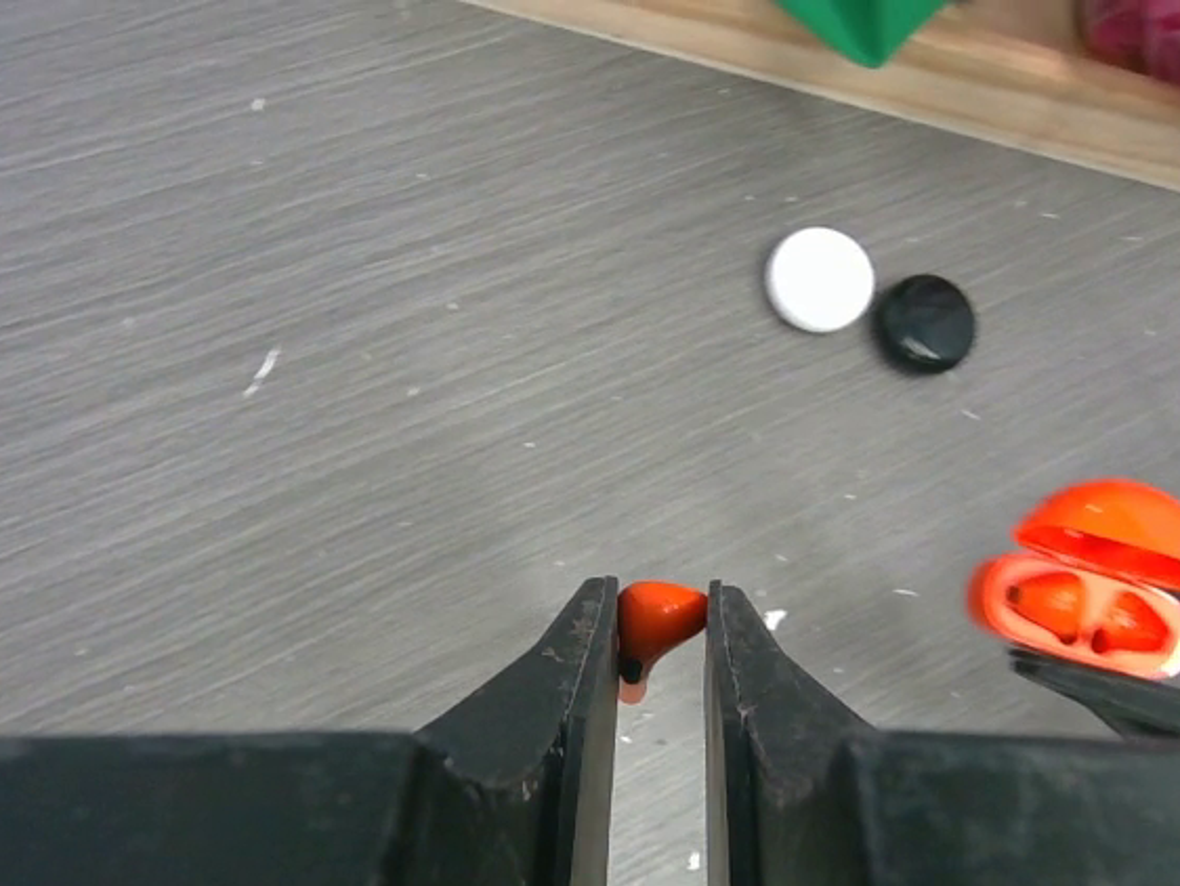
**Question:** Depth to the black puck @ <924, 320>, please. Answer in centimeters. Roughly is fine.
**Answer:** It's roughly 38 cm from the lens.

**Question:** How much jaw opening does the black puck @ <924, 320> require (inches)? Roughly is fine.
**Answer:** Maybe 2 in.

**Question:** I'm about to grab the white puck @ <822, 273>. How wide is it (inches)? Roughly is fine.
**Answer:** It's about 2 in across.

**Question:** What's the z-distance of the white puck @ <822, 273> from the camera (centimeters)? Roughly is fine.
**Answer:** I'd estimate 38 cm.

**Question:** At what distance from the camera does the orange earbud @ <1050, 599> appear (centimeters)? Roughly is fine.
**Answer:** The camera is 18 cm from the orange earbud @ <1050, 599>.

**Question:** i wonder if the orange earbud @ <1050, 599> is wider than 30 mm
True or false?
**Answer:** false

